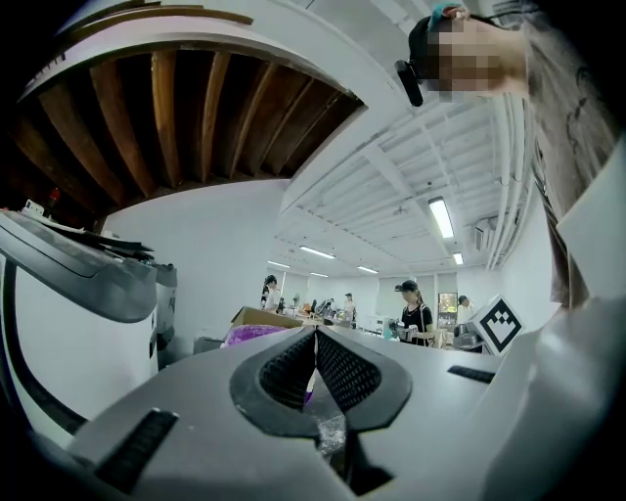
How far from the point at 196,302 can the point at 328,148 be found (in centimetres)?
185.8

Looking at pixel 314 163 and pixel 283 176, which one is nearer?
pixel 314 163

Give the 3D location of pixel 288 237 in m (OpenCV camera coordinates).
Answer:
(-0.662, -0.454, 4.001)

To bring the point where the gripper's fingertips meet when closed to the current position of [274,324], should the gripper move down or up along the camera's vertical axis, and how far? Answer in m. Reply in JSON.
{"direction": "down", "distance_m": 0.505}

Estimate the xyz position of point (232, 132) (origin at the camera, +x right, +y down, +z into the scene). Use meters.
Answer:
(-0.593, -0.904, 0.833)

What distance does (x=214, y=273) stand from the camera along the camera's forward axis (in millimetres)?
1226

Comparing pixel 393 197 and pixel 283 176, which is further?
pixel 393 197

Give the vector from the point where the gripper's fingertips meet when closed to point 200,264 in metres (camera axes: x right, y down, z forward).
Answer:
(-1.027, 0.046, 1.042)

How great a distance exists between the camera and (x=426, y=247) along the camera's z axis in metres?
3.196

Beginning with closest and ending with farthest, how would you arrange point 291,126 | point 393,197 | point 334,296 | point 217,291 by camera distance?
point 291,126
point 217,291
point 393,197
point 334,296

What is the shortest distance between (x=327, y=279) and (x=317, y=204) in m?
3.538

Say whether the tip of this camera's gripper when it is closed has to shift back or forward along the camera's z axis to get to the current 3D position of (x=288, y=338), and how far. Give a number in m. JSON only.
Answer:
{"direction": "back", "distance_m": 0.026}

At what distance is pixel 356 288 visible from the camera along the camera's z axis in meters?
5.445

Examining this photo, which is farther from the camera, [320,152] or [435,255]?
[435,255]

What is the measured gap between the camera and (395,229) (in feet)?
9.244

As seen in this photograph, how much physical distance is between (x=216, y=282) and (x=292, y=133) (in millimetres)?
1541

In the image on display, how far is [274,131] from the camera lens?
38.08 inches

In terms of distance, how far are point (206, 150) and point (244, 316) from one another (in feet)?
4.306

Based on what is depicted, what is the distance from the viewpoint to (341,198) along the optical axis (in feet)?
7.421

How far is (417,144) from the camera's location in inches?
44.43

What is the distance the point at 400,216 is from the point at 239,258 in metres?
2.623

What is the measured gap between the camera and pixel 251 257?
4.869 ft

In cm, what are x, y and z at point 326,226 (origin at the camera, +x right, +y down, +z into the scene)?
(30.0, -58.0, 308.6)

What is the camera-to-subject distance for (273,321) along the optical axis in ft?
3.529

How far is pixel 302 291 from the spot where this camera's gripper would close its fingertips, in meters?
5.693

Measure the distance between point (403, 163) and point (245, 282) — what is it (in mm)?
2214

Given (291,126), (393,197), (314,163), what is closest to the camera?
(291,126)
